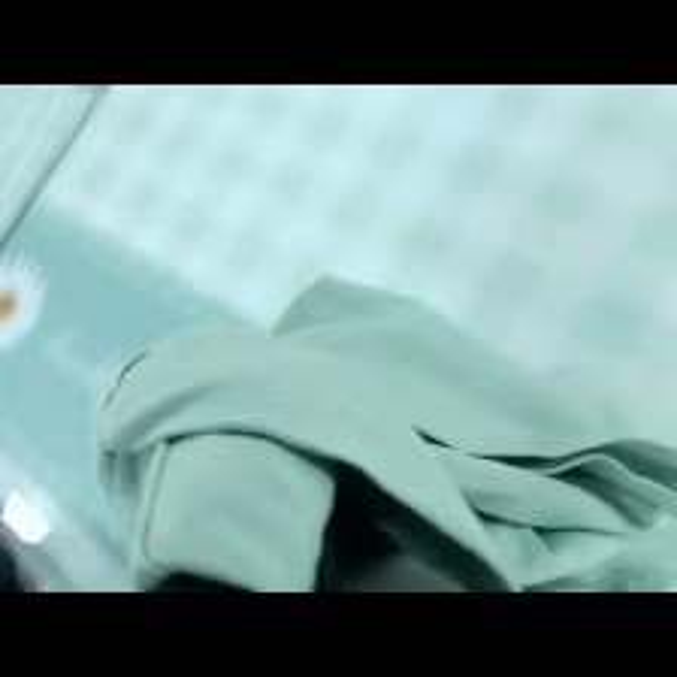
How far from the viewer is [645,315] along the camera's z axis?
1.592 feet

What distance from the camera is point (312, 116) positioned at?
26.47 inches

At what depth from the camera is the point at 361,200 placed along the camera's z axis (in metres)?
0.620

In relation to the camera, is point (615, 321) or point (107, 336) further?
point (107, 336)

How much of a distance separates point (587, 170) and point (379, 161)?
0.177m

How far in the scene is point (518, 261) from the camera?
0.540m

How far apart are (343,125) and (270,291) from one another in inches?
6.91

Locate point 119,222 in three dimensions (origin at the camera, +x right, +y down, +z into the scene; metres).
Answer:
(-0.188, -0.167, 0.747)

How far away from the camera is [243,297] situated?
0.643 m

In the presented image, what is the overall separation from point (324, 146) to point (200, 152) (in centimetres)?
14.4

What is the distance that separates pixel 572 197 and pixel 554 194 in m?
0.014

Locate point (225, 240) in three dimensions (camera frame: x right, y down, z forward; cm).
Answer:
(-6.6, -13.3, 67.4)

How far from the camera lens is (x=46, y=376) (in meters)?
0.719

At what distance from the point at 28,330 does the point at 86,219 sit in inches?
5.48

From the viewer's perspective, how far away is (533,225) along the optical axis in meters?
0.545

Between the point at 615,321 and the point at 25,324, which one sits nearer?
the point at 615,321

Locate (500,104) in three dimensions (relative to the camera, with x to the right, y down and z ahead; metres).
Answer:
(0.176, -0.233, 0.593)

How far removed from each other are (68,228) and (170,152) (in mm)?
147

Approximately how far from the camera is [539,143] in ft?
1.856

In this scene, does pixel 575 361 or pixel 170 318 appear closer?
pixel 575 361

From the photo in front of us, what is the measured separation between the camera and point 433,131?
0.612 m
